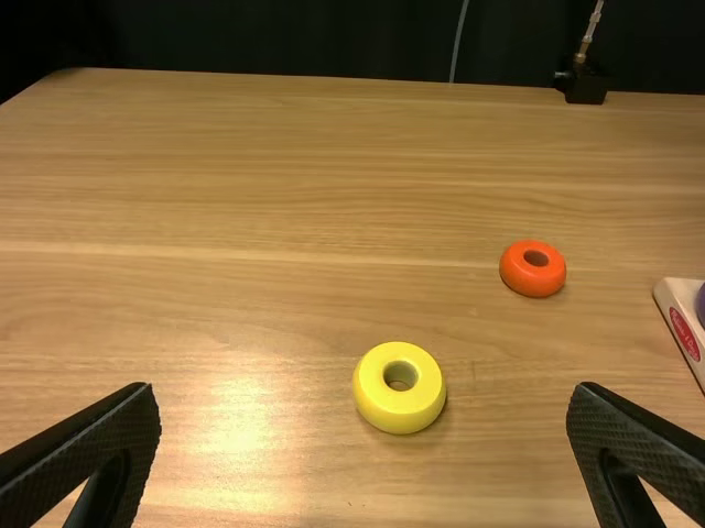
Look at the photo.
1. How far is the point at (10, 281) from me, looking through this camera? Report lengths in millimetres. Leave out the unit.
287
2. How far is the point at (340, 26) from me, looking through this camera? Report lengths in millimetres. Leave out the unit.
543
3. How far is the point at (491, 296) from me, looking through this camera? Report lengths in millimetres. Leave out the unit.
290
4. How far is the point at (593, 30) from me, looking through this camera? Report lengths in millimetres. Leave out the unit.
520
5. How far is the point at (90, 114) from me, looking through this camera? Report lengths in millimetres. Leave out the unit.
472
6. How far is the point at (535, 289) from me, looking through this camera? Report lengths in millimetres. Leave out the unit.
281
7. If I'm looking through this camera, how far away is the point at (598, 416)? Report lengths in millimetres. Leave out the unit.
72
